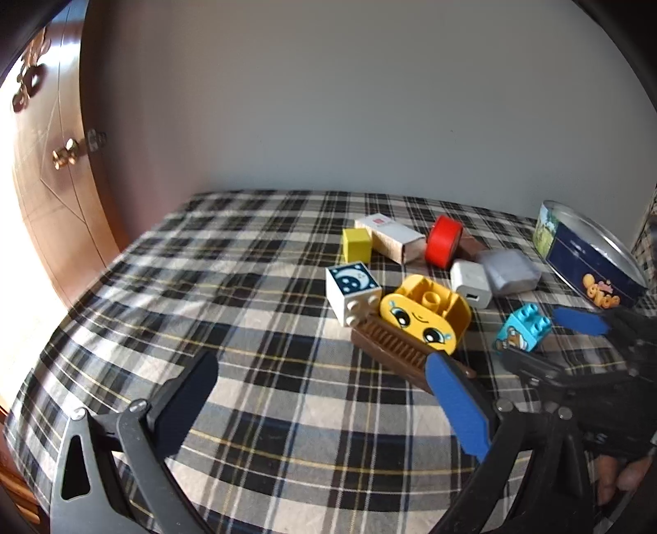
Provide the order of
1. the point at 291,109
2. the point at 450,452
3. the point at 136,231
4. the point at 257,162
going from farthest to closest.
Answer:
the point at 136,231 → the point at 257,162 → the point at 291,109 → the point at 450,452

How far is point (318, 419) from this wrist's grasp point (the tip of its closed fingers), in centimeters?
4.9

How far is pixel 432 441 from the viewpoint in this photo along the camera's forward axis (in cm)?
11.8

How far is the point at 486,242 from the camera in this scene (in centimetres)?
30.4

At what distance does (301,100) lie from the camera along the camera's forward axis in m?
0.365

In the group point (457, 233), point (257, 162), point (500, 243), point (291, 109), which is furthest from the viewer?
point (257, 162)

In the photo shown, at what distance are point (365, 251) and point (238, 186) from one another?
1.179 feet

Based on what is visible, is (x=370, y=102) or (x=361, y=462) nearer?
(x=361, y=462)

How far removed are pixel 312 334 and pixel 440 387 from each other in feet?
0.378

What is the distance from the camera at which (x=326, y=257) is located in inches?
10.71

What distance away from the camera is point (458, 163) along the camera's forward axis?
0.381m

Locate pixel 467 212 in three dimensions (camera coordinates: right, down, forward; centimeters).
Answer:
(26.4, -12.5, 38.5)

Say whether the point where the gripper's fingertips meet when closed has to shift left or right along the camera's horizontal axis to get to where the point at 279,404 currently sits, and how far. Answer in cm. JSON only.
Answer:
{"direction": "left", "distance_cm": 2.6}

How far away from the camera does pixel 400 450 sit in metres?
0.117

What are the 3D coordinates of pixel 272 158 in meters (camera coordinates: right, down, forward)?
(-0.094, -0.237, 0.438)

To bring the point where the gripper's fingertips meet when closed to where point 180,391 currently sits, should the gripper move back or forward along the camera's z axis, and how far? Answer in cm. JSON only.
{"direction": "back", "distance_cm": 6.0}

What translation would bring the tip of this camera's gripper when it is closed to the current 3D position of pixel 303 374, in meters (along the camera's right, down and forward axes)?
(-0.011, 0.028, 0.033)

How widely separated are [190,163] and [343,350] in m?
0.520

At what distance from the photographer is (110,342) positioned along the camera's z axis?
0.174 meters

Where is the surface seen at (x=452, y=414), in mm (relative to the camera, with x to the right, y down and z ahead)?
(50, 50, 76)

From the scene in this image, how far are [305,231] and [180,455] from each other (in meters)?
0.280

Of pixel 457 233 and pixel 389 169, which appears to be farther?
pixel 389 169

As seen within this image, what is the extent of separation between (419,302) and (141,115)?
68.5 cm

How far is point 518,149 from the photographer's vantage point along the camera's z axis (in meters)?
0.326

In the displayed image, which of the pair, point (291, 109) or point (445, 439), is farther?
point (291, 109)

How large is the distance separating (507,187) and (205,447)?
0.597 meters

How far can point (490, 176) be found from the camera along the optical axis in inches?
14.90
